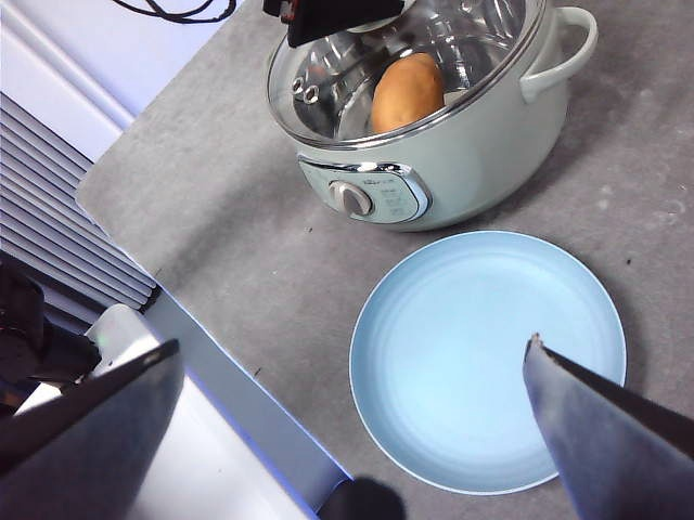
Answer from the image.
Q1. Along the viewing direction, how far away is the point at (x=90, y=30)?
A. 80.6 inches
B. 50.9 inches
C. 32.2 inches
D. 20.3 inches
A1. B

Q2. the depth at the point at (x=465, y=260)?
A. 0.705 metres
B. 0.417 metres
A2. B

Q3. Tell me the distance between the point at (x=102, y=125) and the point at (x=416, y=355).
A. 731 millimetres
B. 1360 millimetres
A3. B

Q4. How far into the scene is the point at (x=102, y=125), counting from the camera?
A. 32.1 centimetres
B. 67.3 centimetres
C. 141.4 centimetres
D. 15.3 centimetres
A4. C

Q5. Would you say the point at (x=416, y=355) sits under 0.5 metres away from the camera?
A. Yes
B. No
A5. A

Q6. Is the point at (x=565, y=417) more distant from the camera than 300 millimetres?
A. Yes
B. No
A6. B

